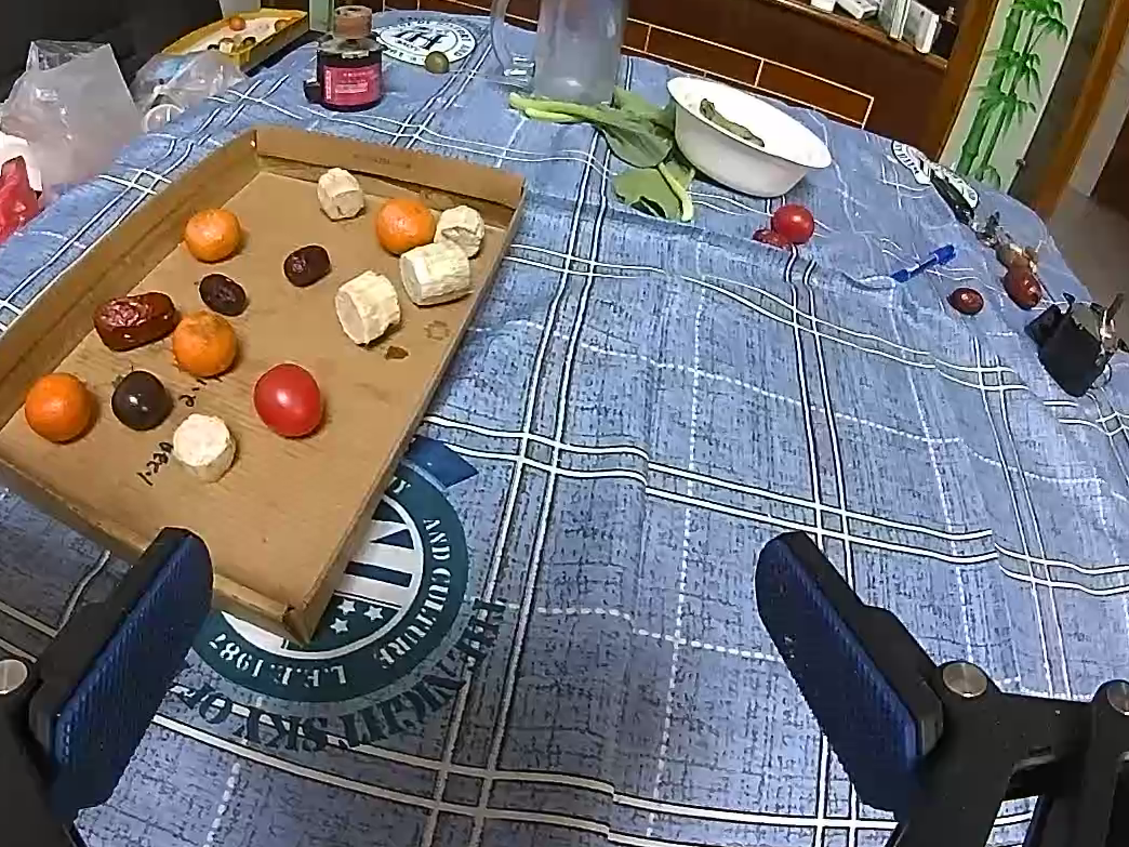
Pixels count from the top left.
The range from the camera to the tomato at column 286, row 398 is 11 inches.
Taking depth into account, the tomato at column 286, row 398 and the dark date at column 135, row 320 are 4 inches apart.
